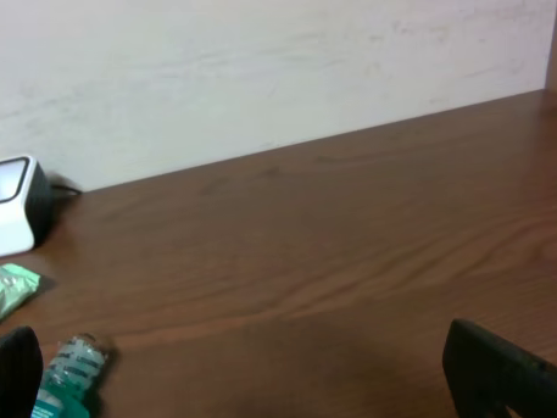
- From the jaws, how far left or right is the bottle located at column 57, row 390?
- Looks like 121 mm left.
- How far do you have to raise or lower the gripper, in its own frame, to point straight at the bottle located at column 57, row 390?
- You'd move 144 mm down.
